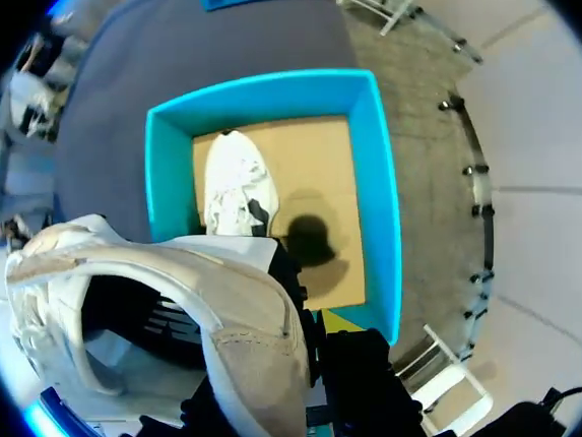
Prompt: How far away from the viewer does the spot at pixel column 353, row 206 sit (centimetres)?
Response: It's 35.9 centimetres away.

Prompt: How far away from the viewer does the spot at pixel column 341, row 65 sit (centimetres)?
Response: It's 34.5 centimetres away.

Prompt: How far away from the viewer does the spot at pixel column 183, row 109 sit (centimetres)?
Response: It's 24.3 centimetres away.

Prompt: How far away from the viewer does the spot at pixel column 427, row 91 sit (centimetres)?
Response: It's 106.6 centimetres away.

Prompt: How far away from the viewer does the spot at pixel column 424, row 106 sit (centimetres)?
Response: It's 107.7 centimetres away.

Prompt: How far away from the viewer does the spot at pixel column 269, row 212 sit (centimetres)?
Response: It's 32.5 centimetres away.

